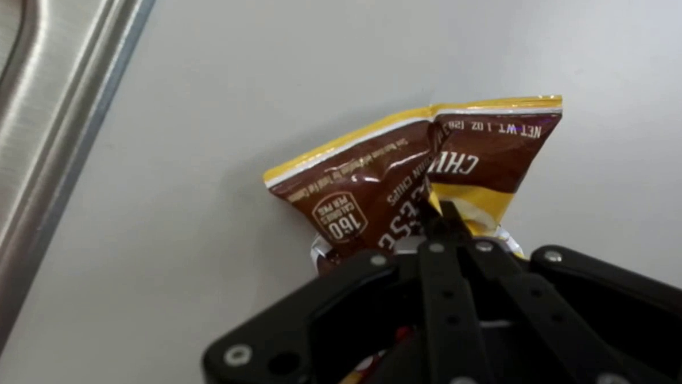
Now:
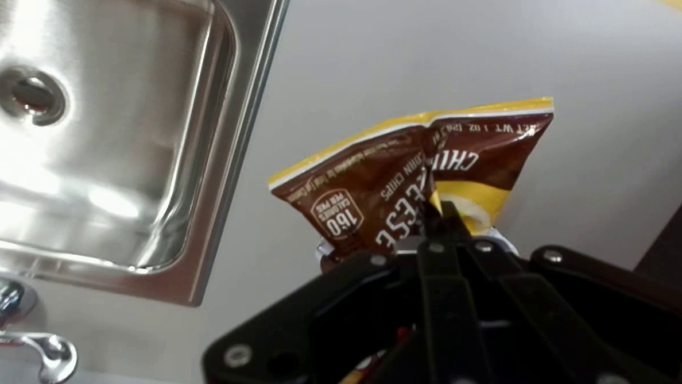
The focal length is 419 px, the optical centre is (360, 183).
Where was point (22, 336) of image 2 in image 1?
out of view
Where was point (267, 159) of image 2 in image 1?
[91, 296]
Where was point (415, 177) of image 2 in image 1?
moved
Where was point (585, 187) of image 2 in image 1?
out of view
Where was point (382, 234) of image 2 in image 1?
moved
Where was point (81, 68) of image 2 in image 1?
out of view
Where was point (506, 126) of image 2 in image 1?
moved
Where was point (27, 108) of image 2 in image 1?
out of view
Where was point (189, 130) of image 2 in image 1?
out of view
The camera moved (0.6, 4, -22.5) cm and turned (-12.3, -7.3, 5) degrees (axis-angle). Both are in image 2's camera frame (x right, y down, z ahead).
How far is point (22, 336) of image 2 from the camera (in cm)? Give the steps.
Match in image 1: out of view, so can't triangulate
Depth by eye ≈ 39.6 cm
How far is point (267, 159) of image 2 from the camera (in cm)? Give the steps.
Match in image 1: (91, 296)
Lens distortion: small
Corrected for the turn = (91, 296) rotated by (12.3, 7.3, -5) degrees = (175, 217)
Disparity in x = 175 - 267 = -92 px
Pixels from centre = 175 - 360 = -185 px
Depth = (focal length × move right - pixels from centre × move ahead) / disparity = (419 × 0.6 - (-185) × (-22.5)) / (-92) = (251.4 - 4162.5) / (-92) = -3911.1 / (-92) = 42.5 cm
